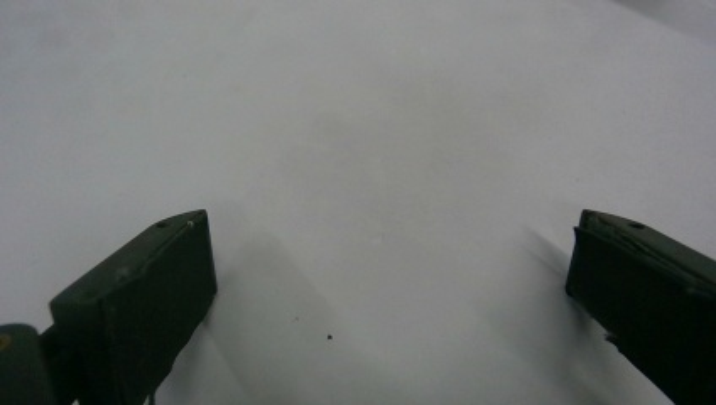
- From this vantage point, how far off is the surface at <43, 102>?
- I'd say 4.9 inches.
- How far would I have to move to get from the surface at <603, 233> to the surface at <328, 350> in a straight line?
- Around 2.6 inches, point to point.
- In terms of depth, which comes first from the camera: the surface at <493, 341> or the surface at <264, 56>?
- The surface at <493, 341> is nearer the lens.
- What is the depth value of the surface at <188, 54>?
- Its depth is about 5.3 inches.
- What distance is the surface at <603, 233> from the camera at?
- Maybe 2.9 inches.
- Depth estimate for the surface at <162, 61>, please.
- Around 5.3 inches.
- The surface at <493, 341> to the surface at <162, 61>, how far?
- roughly 5.6 inches
